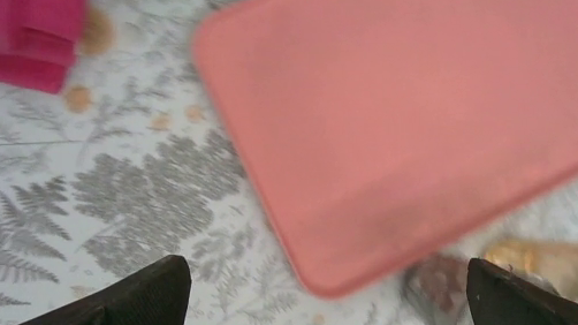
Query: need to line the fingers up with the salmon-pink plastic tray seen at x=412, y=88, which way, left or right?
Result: right
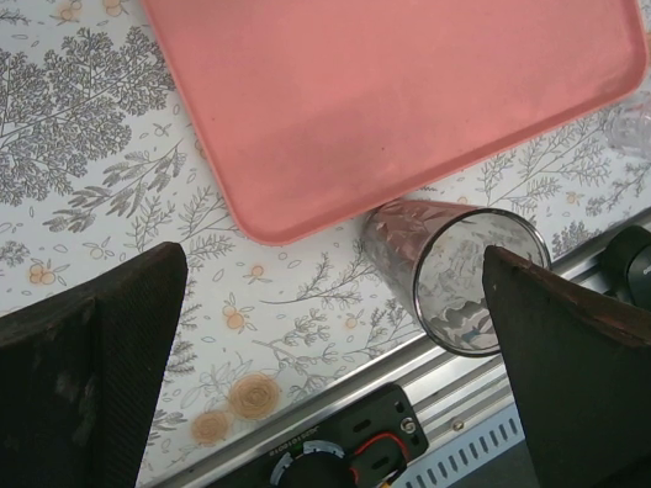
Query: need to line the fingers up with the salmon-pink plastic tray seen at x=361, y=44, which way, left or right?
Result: right
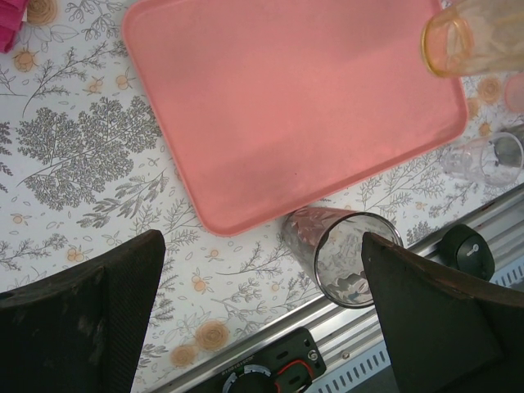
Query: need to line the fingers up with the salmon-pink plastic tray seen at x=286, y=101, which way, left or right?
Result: right
